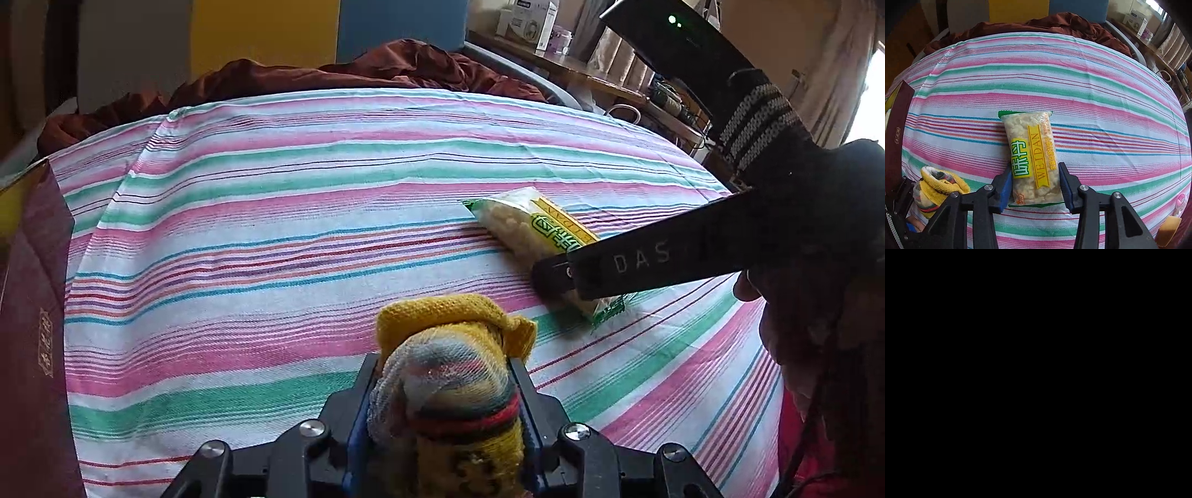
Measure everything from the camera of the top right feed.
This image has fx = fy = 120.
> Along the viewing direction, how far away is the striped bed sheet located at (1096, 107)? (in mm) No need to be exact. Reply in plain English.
Around 149 mm.
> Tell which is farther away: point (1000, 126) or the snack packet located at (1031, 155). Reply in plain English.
Probably point (1000, 126).
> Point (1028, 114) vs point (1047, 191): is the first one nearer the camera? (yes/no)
No.
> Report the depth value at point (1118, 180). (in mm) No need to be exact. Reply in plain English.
About 116 mm.
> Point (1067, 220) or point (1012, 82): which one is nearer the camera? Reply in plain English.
Should be point (1067, 220).
